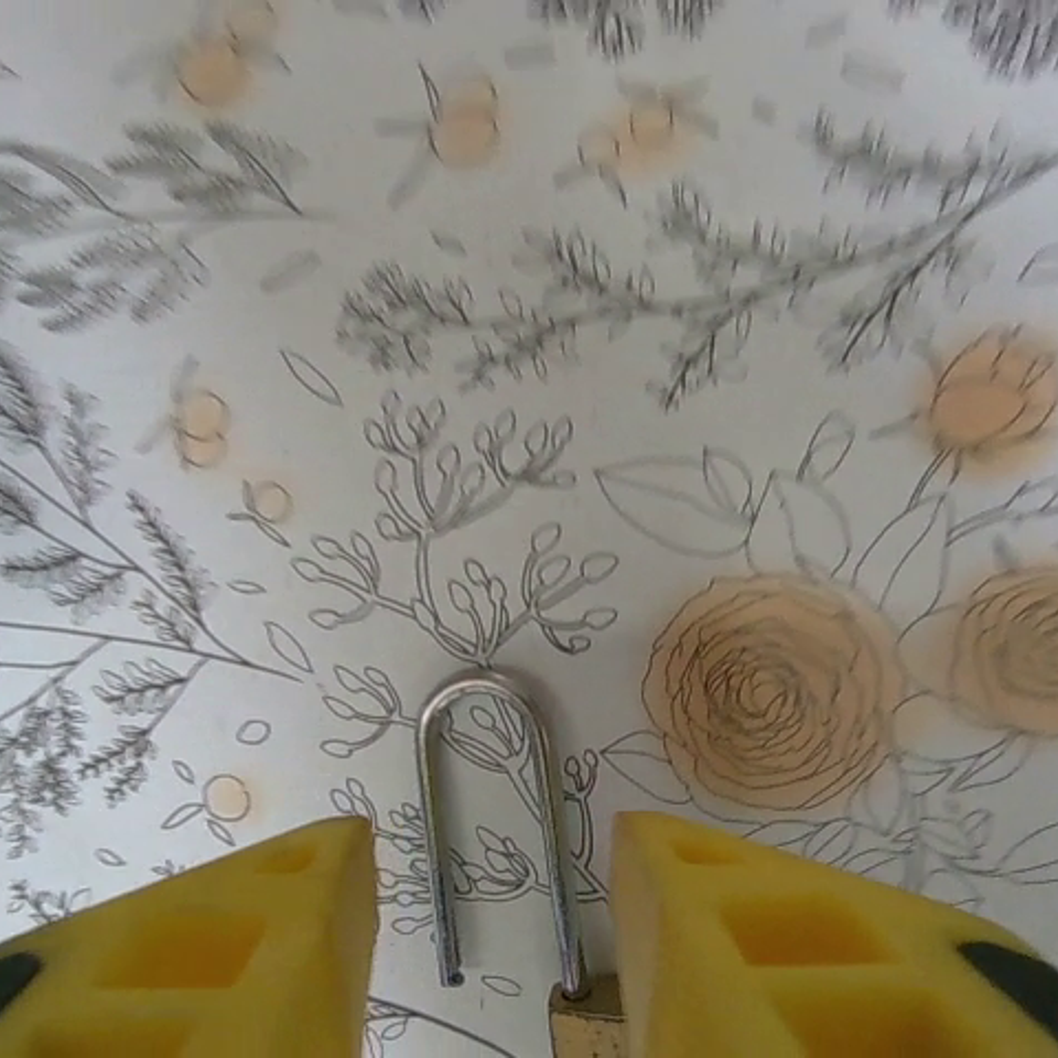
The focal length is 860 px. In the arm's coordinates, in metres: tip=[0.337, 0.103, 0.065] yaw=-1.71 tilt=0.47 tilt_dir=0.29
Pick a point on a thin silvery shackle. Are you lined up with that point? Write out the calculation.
Thin silvery shackle: pixel (483, 679)
Where the gripper would land: (555, 737)
Gap right in the picture ≈ -0.012 m
Gap up in the picture ≈ 0.010 m
Picture right, in the arm's axes = (cos(yaw), sin(yaw)) = (cos(-1.71), sin(-1.71)) = (-0.139, -0.990)
Picture up, in the arm's axes = (-sin(yaw), cos(yaw)) = (0.990, -0.139)
Move = gap right × picture right + gap up × picture up = -0.012 × (-0.139, -0.990) + 0.010 × (0.990, -0.139) = (0.012, 0.010) m
Goal = tip + move = (0.337, 0.103) + (0.012, 0.010) = (0.349, 0.113) m
Length of the move = √(0.012² + 0.010²) = 0.016 m
Lined up (within 0.02 m)? 0.016 < 0.02, so yes
